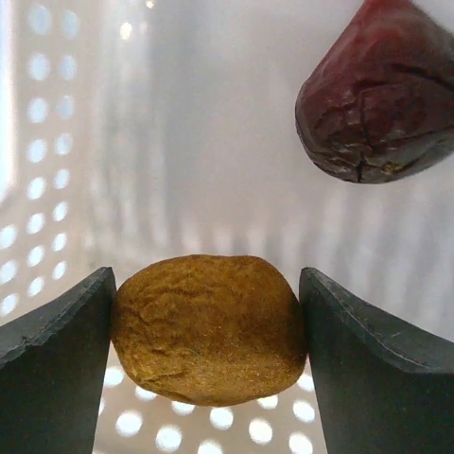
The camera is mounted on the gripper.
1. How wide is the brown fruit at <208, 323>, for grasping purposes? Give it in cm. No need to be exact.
6 centimetres
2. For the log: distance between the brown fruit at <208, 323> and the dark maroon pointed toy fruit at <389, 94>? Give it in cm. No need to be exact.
8 centimetres
